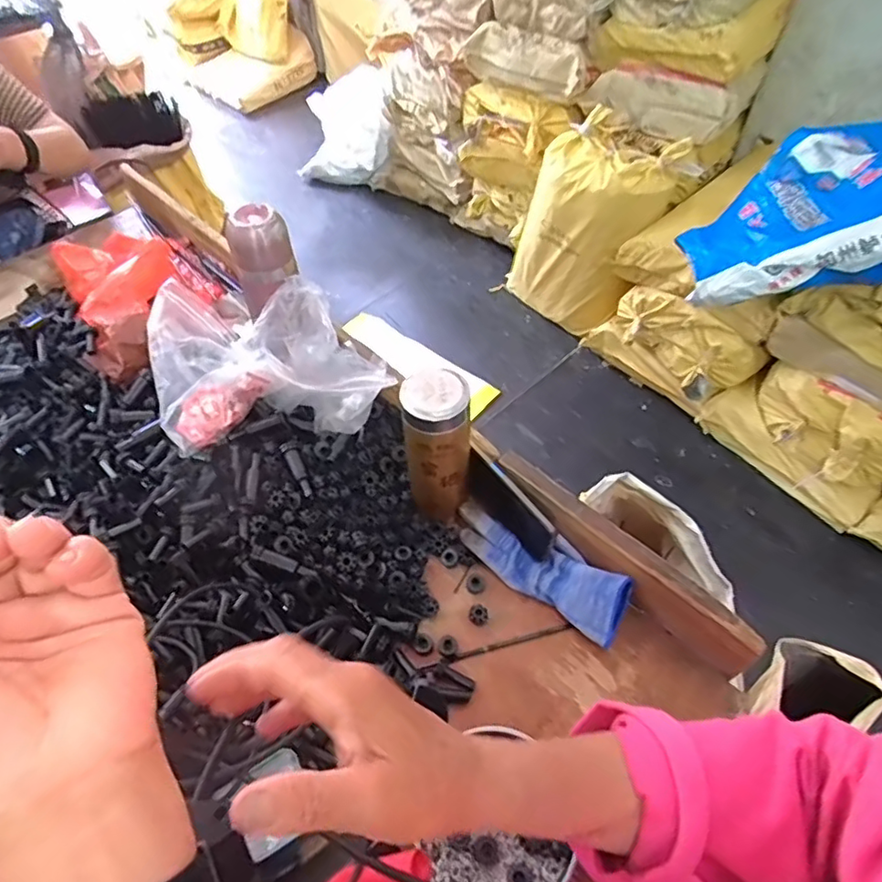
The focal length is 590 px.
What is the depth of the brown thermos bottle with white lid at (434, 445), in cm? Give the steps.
Edge pixels: (433, 367), (437, 520)
True span: about 15.5 cm
Span in pixels = sqrt((437 - 433)^2 + (520 - 367)^2) = 153 px
Distance = focal length * true span / span in pixels = 590 * 15.5 / 153 = 59.8 cm
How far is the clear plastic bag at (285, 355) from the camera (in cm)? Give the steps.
Edge pixels: (153, 378), (393, 378)
True span: about 27.7 cm
Span in pixels = 393 - 153 = 240 px
Distance = focal length * true span / span in pixels = 590 * 27.7 / 240 = 68.1 cm
